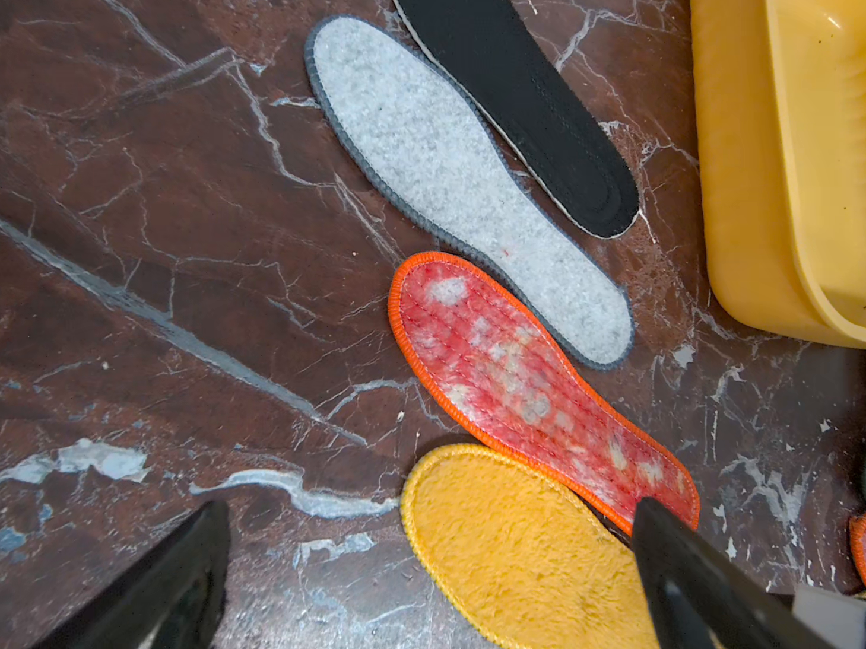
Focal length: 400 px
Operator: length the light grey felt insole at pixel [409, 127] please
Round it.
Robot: About 25 centimetres.
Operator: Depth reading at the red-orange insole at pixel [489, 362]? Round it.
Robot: About 22 centimetres.
